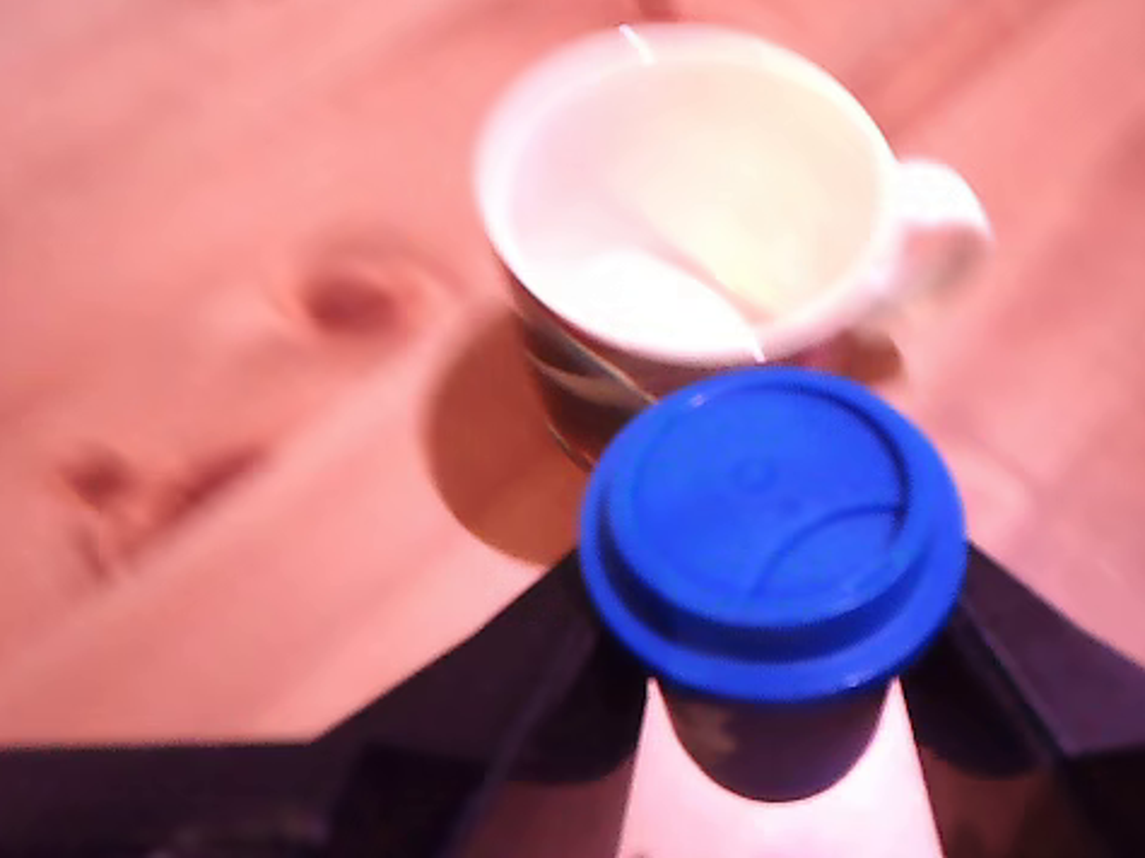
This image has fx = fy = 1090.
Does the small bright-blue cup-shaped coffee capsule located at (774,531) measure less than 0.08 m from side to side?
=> Yep
